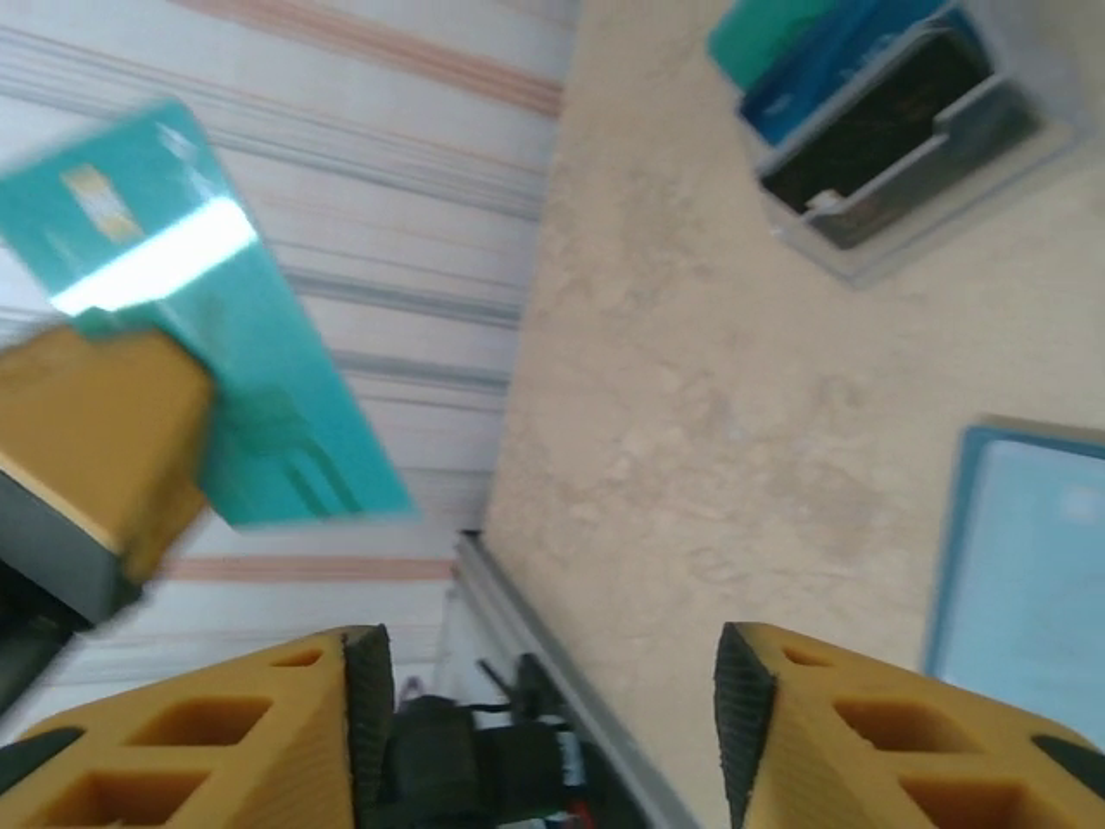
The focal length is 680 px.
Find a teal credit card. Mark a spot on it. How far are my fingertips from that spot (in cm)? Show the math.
Where the fingertips would meet: pixel (553, 655), depth ≈ 9.4 cm
Teal credit card: pixel (128, 220), depth ≈ 11.5 cm
Forward = object depth - fingertip depth = 11.5 - 9.4 = 2.1 cm
Right of the fingertips ≈ -7.2 cm
Down from the fingertips ≈ -6.6 cm
Straight-line distance = √(forward² + right² + down²) = √(2.1² + (-7.2)² + (-6.6)²) = 10.0 cm
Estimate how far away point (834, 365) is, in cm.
32.2
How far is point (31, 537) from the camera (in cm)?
13.3
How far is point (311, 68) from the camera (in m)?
0.601
